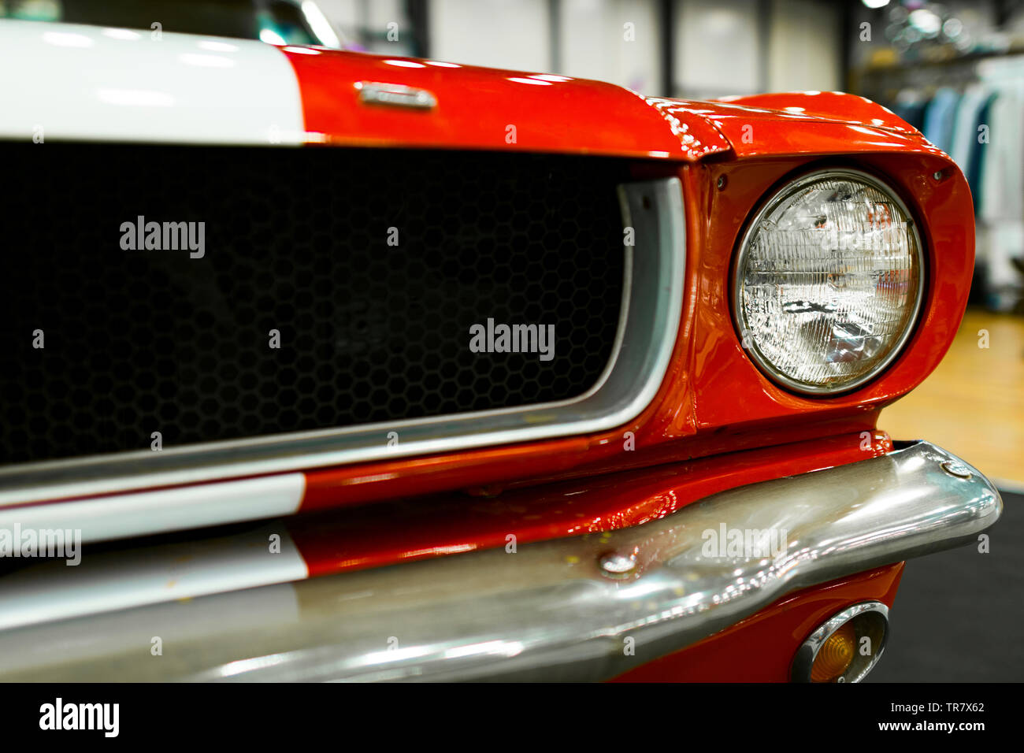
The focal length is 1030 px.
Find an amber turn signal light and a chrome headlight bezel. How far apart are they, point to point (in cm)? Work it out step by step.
Amber turn signal light: at (844, 646), depth: about 86.1 cm
Chrome headlight bezel: at (743, 255), depth: about 79.1 cm
Offset across the image: about 33.5 cm
Depth offset = 86.1 - 79.1 = 7.0 cm
Distance = sqrt(offset across the image^2 + depth offset^2) = sqrt(33.5^2 + 7.0^2) = 34.2 cm
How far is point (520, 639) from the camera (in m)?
0.676
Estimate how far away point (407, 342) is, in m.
0.753
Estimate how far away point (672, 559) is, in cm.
74.2
